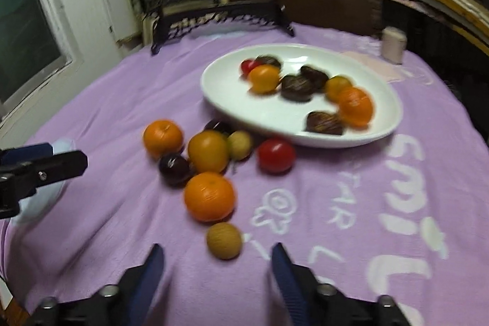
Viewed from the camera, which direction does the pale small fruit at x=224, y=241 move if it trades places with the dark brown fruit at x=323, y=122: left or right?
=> right
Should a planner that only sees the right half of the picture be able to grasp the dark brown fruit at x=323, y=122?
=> yes
